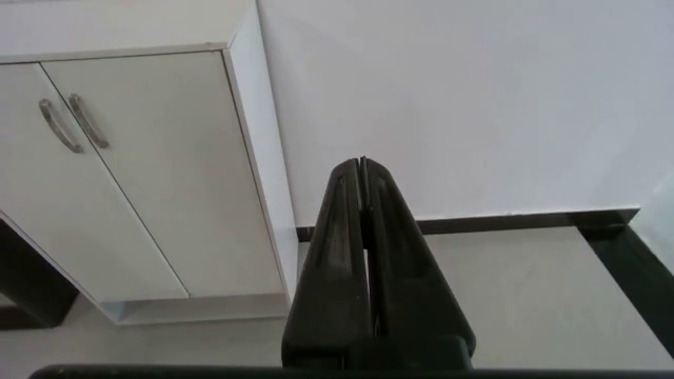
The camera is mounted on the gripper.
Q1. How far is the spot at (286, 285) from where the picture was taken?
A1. 38 inches.

